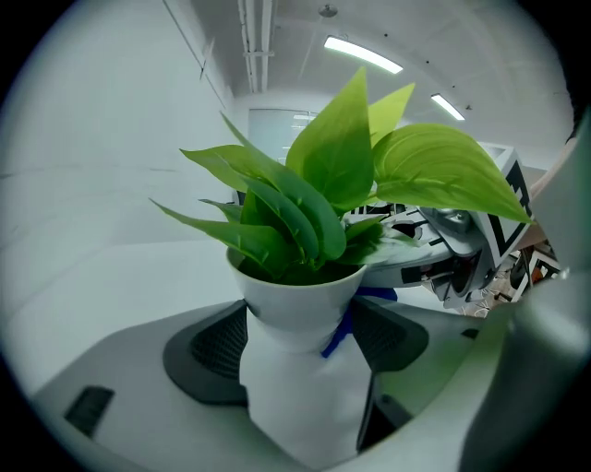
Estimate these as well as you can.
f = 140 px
less depth (the surface at (x=227, y=128) vs the surface at (x=193, y=186)) = The surface at (x=193, y=186)
the surface at (x=293, y=135) z-depth = 2.1 m
the surface at (x=268, y=125) z-depth = 2.0 m
Euclidean distance the surface at (x=307, y=108) to the surface at (x=263, y=146) = 1.1 m
the surface at (x=263, y=146) or the surface at (x=177, y=147) in front = The surface at (x=177, y=147)
the surface at (x=307, y=108) observed depth = 2.0 m
the surface at (x=268, y=125) / the surface at (x=293, y=135) distance = 0.4 m
